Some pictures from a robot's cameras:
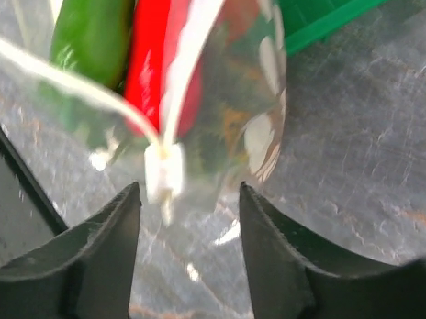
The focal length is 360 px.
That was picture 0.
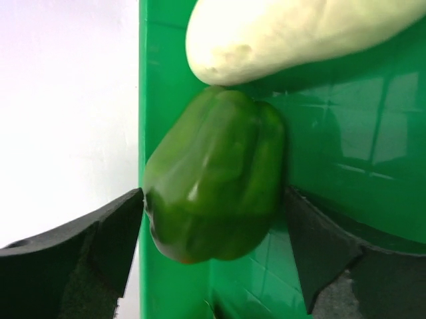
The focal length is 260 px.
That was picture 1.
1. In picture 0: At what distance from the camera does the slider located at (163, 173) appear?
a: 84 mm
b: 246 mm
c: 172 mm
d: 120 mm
d
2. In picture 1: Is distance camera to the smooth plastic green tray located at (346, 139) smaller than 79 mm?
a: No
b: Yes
a
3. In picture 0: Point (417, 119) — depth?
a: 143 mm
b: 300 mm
b
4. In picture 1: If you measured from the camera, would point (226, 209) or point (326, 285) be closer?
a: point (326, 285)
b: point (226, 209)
a
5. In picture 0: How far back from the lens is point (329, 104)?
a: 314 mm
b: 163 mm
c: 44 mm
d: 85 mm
a
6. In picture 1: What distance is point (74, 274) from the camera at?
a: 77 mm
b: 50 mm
a
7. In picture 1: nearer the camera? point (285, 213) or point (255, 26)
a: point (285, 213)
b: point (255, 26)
b
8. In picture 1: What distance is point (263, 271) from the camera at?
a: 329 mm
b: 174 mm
b
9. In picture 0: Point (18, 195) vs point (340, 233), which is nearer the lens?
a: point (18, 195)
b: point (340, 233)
b
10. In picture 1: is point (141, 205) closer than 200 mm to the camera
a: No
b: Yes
b
